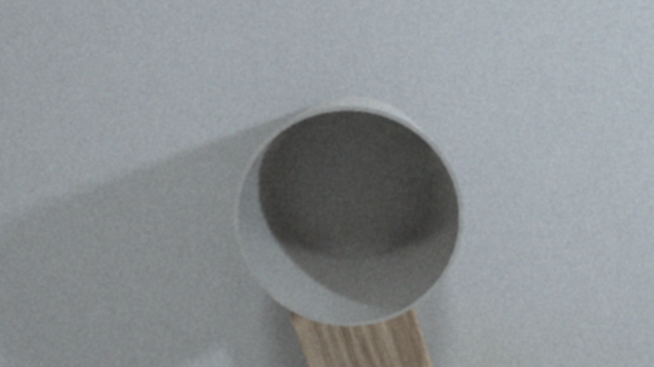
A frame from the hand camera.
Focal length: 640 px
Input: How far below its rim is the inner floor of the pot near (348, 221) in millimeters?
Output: 81 mm.
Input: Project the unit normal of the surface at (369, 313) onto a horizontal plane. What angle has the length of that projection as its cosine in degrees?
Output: 3°.
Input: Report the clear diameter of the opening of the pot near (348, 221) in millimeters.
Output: 100 mm.
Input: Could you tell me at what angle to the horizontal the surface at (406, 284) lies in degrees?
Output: 87°.
